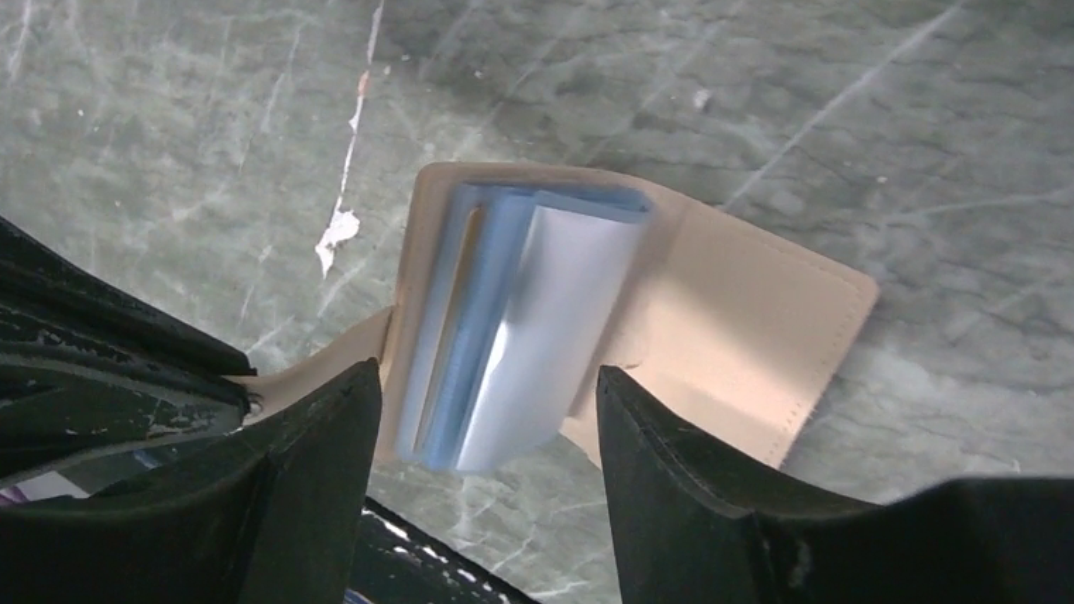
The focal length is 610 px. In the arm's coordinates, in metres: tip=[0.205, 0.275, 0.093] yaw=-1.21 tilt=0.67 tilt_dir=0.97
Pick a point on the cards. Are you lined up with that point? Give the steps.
Cards: at (551, 330)
Going straight down, the gripper lands at: (530, 335)
Offset right in the picture ≈ 0.004 m
Offset up in the picture ≈ -0.001 m
Picture right, in the arm's axes = (cos(yaw), sin(yaw)) = (cos(-1.21), sin(-1.21)) = (0.353, -0.936)
Picture up, in the arm's axes = (-sin(yaw), cos(yaw)) = (0.936, 0.353)
Move = offset right · picture right + offset up · picture up = 0.004 · (0.353, -0.936) + (-0.001) · (0.936, 0.353) = (0.000, -0.004) m
Target = tip + move = (0.205, 0.275) + (0.000, -0.004) = (0.205, 0.271) m
Length of the move = √(0.000² + (-0.004)²) = 0.004 m
Lined up (within 0.02 m)? 0.004 < 0.02, so yes
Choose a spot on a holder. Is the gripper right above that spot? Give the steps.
Holder: at (747, 323)
Going straight down, the gripper lands at: (530, 335)
Offset right in the picture ≈ 0.055 m
Offset up in the picture ≈ -0.007 m
Picture right, in the arm's axes = (cos(yaw), sin(yaw)) = (cos(-1.21), sin(-1.21)) = (0.353, -0.936)
Picture up, in the arm's axes = (-sin(yaw), cos(yaw)) = (0.936, 0.353)
Move = offset right · picture right + offset up · picture up = 0.055 · (0.353, -0.936) + (-0.007) · (0.936, 0.353) = (0.013, -0.054) m
Target = tip + move = (0.205, 0.275) + (0.013, -0.054) = (0.218, 0.221) m
Length of the move = √(0.013² + (-0.054)²) = 0.056 m
Lined up (within 0.02 m)? 0.056 ≥ 0.02, so no
